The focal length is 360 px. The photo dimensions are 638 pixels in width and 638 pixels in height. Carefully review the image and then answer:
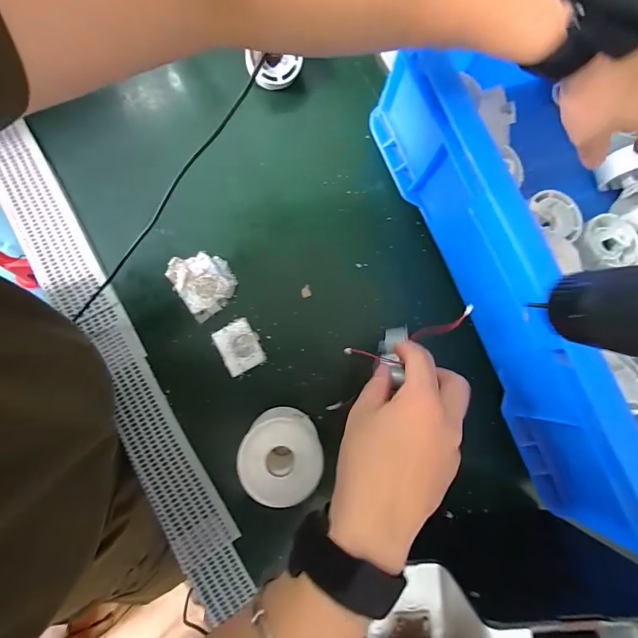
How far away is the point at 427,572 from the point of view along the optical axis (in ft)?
0.85

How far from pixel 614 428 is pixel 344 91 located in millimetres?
379

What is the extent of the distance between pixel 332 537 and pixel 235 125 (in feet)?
1.22

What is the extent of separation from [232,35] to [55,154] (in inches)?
11.00

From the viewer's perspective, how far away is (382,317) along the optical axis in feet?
1.16

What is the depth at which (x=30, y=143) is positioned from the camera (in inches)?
13.84

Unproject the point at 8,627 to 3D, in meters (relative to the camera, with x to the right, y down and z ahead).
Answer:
(-0.151, 0.149, 0.181)

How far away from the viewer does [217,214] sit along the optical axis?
1.199ft

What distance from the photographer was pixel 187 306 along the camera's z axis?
347mm

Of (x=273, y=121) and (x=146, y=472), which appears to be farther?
(x=273, y=121)

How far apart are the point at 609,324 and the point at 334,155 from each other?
12.08 inches

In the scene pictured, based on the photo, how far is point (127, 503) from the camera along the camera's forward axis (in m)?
0.37

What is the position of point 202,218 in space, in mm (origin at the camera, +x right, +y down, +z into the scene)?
(-119, -103, 363)

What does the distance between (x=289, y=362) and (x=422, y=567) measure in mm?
187

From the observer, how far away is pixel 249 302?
355mm

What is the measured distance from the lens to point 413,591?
10.17 inches

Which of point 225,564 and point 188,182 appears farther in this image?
point 188,182

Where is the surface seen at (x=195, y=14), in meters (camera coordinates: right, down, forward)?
(-0.058, -0.142, 0.161)

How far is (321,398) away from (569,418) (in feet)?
0.64

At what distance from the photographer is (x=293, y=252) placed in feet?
1.21
